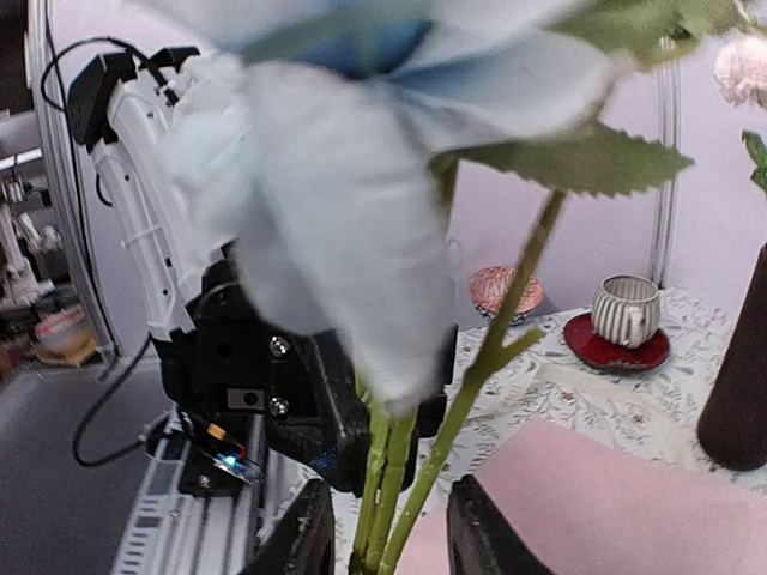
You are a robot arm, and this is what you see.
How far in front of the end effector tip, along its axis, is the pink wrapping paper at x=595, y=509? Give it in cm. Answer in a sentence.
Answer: The approach-axis offset between the TCP and the pink wrapping paper at x=595, y=509 is 11.3cm.
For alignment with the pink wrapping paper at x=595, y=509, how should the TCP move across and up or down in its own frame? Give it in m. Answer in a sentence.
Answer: In the gripper's frame, pointing the fingers straight at the pink wrapping paper at x=595, y=509 calls for a shift of 0.182m to the right and 0.211m down.
